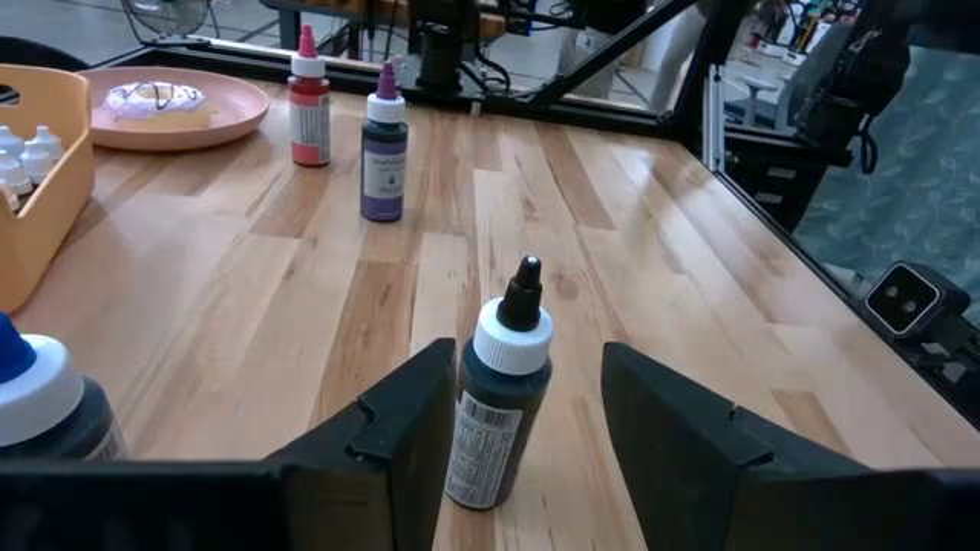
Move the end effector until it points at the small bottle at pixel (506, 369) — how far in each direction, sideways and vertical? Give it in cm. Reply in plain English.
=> Shift 0.6 cm to the left and 3.0 cm down.
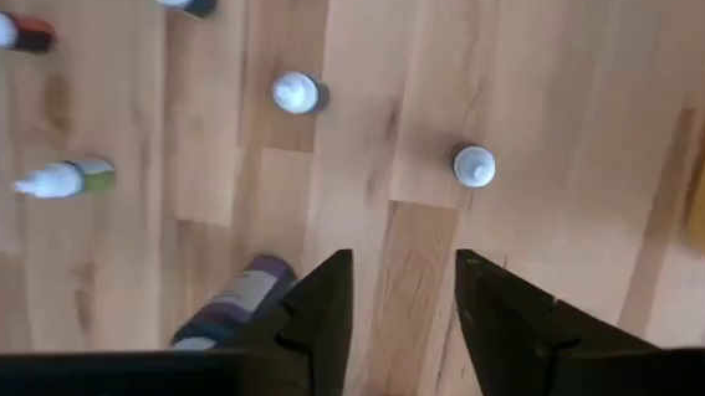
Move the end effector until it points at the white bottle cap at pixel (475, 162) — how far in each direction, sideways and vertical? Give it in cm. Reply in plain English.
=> Shift 3.5 cm to the right and 0.9 cm up.
